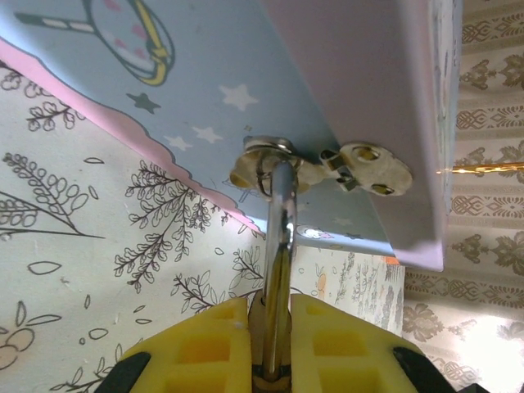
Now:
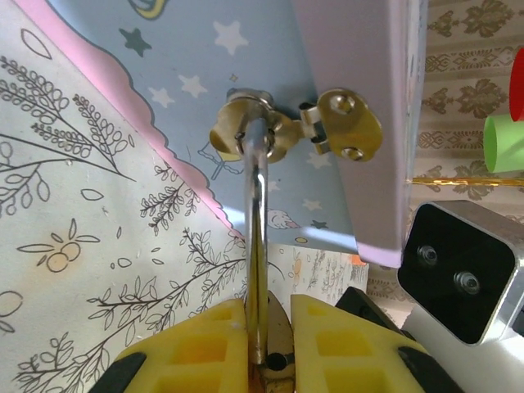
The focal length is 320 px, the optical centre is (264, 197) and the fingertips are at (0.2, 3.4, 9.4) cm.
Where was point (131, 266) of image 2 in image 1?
[108, 335]
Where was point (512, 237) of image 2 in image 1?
out of view
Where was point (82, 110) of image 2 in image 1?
[18, 171]
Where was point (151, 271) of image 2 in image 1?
[135, 334]
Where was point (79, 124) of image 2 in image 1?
[17, 189]
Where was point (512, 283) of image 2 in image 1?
out of view
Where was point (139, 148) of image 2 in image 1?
[106, 198]
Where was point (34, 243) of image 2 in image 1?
out of view
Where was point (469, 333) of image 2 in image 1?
out of view
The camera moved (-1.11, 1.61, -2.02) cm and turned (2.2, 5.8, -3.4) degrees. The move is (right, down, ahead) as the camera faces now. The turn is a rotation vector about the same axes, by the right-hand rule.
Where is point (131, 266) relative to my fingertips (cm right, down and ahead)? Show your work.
In image 1: (108, 335)
Lens distortion: small
With the camera's turn undone = (108, 335) rotated by (-2.2, -5.8, 3.4) degrees = (53, 347)
Disparity in y = 347 - 266 = 81 px
Pixels from centre = 347 - 197 = 150 px
Depth = (focal length × move down - pixels from centre × move ahead) / disparity = (320 × 1.61 - 150 × (-2.02)) / 81 = (515.2 - (-303)) / 81 = 818.2 / 81 = 10.1 cm
Right of the camera = (x - centre x) × depth / focal length = (131 - 264) × 10.1 / 320 = -4.2 cm
Down from the camera = (y - centre y) × depth / focal length = (266 - 197) × 10.1 / 320 = 2.2 cm
From the fingertips = (right, down, depth) - fingertips = (-4.2, 2.2, 10.1) - (0.2, 3.4, 9.4) = (-4.4, -1.2, 0.7) cm
Would the fingertips close on that exact spot? maybe
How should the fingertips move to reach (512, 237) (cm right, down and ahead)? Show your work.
In image 1: out of view, so can't triangulate
Estimated depth ≈ 10.3 cm
Right of the camera = (x - centre x) × depth / focal length = (512 - 264) × 10.3 / 320 = 8.0 cm
Down from the camera = (y - centre y) × depth / focal length = (237 - 197) × 10.3 / 320 = 1.3 cm
From the fingertips = (right, down, depth) - fingertips = (8.0, 1.3, 10.3) - (0.2, 3.4, 9.4) = (7.8, -2.1, 0.9) cm
Would the fingertips close on that exact spot? no
